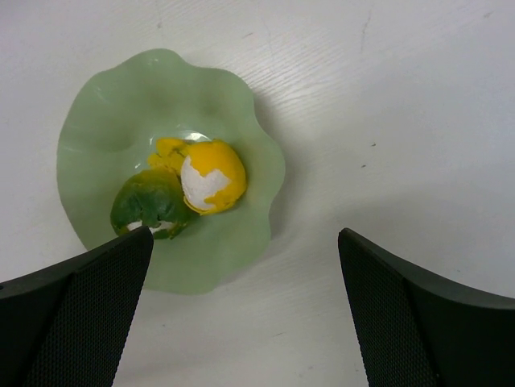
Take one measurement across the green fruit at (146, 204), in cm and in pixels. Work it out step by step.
Physical span ≈ 6.9 cm
Edge pixels: (131, 177), (164, 237)
Span in the image = √((164 - 131)² + (237 - 177)²) = 68 px
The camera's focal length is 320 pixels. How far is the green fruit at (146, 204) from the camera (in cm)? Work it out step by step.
Depth = focal length × physical span / span in the image = 320 × 6.9 / 68 = 32.5 cm
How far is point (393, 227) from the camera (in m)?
0.313
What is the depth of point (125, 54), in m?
0.337
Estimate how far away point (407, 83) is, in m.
0.287
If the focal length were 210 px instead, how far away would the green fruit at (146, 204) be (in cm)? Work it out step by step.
Depth = focal length × physical span / span in the image = 210 × 6.9 / 68 = 21.3 cm
